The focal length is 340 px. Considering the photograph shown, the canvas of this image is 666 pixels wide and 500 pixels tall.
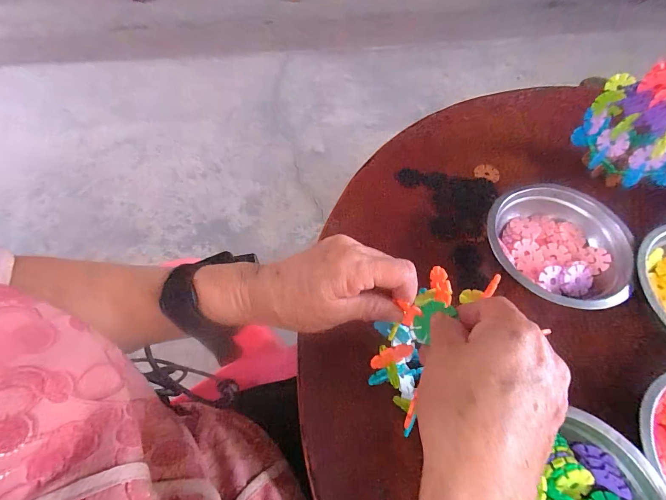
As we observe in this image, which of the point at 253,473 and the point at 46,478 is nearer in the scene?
the point at 46,478

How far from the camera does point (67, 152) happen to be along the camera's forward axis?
3.817 feet

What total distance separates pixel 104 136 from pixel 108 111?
0.151m

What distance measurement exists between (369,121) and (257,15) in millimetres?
819

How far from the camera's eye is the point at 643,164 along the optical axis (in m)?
0.369

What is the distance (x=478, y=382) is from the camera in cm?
15.3

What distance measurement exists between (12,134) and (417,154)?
1481mm

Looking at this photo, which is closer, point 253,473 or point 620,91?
point 253,473

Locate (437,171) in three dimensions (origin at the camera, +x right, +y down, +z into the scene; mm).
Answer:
(137, -102, 438)

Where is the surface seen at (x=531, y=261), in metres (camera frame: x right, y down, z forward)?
(0.209, 0.012, 0.353)

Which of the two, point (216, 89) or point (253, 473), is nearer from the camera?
point (253, 473)

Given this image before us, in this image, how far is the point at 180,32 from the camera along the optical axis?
162.1cm

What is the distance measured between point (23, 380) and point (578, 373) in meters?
0.513

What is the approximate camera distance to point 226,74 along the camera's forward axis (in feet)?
4.669

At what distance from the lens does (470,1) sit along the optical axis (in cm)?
149.4

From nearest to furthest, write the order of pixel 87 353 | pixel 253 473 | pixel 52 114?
pixel 87 353
pixel 253 473
pixel 52 114

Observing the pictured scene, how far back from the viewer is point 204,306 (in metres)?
0.239

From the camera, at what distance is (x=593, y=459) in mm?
259

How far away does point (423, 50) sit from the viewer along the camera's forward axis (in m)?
1.455

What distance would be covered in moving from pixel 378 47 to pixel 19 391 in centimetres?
163.4

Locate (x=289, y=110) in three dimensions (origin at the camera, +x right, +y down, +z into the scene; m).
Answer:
(-0.162, -0.527, 1.274)

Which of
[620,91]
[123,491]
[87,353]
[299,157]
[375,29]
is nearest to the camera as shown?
[123,491]

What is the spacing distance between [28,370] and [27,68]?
6.130ft
